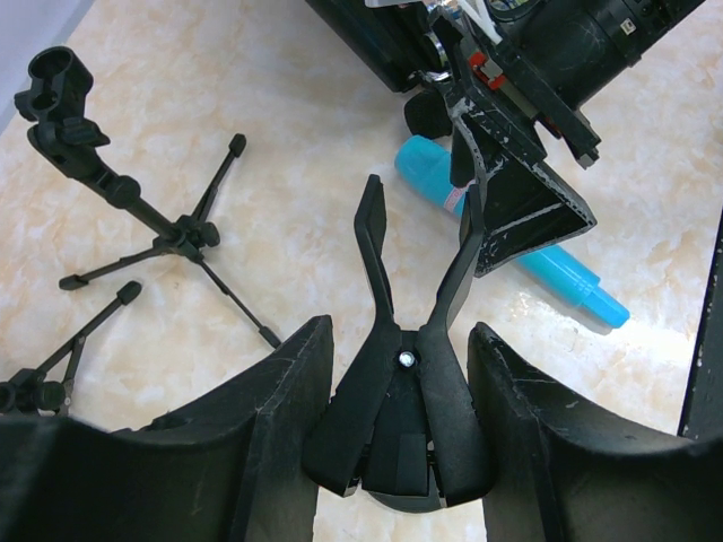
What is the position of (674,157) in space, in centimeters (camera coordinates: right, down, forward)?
(29.1, -10.6, 43.0)

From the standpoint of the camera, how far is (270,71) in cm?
52.1

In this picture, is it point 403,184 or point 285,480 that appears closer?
point 285,480

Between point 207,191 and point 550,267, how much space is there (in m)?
0.31

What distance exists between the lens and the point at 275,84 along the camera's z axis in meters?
0.52

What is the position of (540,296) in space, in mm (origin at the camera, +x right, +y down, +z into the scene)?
(154, 22, 408)

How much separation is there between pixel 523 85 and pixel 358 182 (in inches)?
9.92

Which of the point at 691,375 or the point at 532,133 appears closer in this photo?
the point at 532,133

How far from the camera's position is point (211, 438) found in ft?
0.20

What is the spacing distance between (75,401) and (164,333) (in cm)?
9.3

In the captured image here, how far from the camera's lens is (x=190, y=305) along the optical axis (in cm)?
44.9

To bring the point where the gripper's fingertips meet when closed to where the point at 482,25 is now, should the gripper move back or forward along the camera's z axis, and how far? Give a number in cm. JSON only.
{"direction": "forward", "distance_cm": 7.7}

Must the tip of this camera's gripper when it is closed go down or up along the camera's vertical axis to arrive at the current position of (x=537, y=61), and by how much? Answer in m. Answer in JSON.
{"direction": "up", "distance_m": 0.122}

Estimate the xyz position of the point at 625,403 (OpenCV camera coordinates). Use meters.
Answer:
(0.210, 0.106, 0.372)

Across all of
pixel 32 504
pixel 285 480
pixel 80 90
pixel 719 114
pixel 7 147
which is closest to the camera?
pixel 32 504

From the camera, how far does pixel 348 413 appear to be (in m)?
0.11

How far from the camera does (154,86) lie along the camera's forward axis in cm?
53.6

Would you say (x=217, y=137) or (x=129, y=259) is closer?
(x=129, y=259)

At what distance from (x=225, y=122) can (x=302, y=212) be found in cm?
13.5

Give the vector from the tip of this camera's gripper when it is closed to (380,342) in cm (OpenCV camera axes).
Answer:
(-0.7, -0.3, -3.5)

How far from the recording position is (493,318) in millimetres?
408

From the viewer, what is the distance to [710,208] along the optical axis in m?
0.41

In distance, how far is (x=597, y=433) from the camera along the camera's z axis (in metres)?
0.07

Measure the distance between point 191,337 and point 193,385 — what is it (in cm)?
4.2

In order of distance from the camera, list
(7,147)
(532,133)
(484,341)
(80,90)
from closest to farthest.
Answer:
(484,341) < (532,133) < (80,90) < (7,147)

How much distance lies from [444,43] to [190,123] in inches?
12.33

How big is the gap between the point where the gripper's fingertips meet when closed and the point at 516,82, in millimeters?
147
